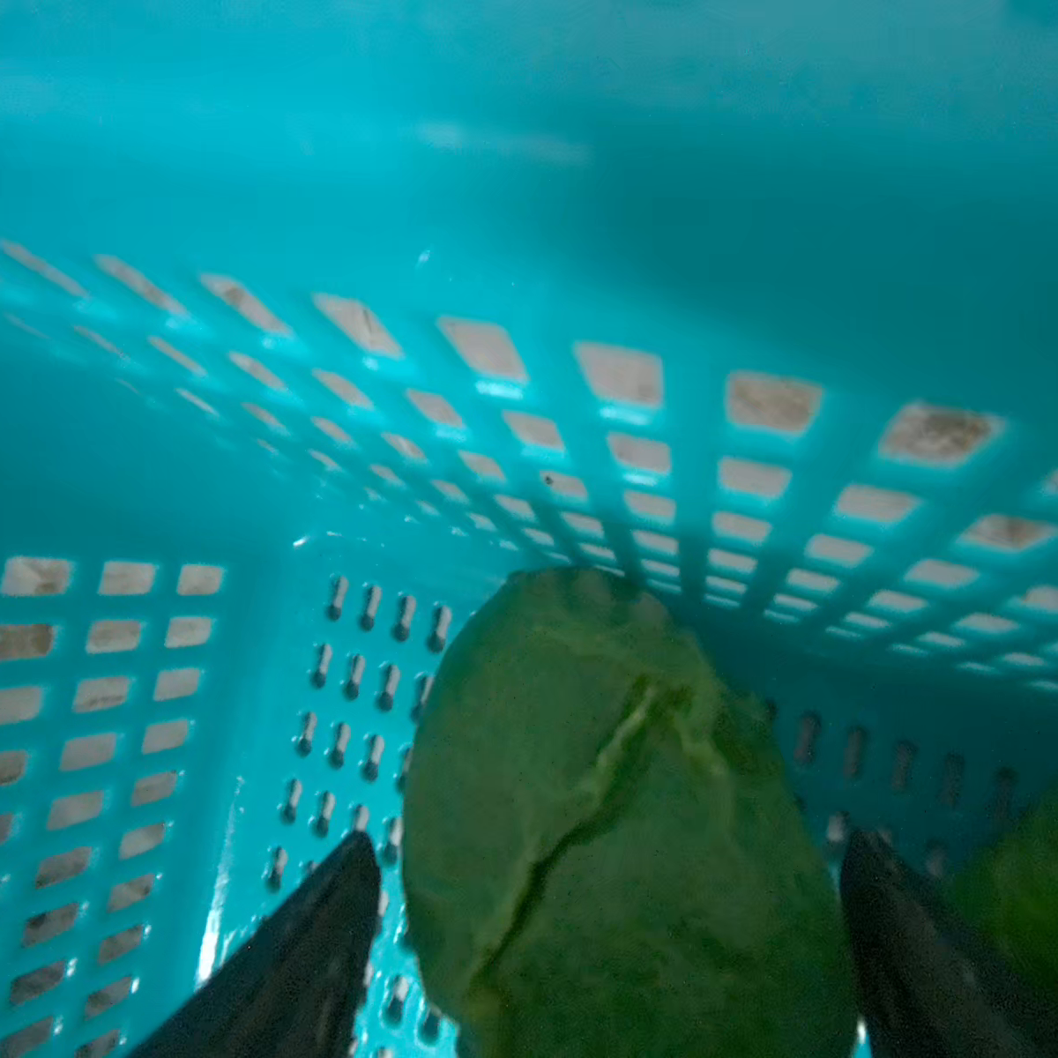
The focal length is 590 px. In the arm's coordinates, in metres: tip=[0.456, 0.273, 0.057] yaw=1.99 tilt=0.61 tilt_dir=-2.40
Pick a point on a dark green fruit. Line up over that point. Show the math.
Dark green fruit: pixel (622, 806)
Going straight down, the gripper lands at: (605, 861)
Gap right in the image ≈ 0.006 m
Gap up in the image ≈ 0.013 m
Image right, in the arm's axes = (cos(yaw), sin(yaw)) = (cos(1.99), sin(1.99)) = (-0.407, 0.913)
Image up, in the arm's axes = (-sin(yaw), cos(yaw)) = (-0.913, -0.407)
Move = gap right × image right + gap up × image up = 0.006 × (-0.407, 0.913) + 0.013 × (-0.913, -0.407) = (-0.014, 0.000) m
New position = tip + move = (0.456, 0.273) + (-0.014, 0.000) = (0.442, 0.273) m
Length of the move = √((-0.014)² + 0.000²) = 0.014 m
Lined up before the move (within 0.02 m)? 0.014 < 0.02, so yes
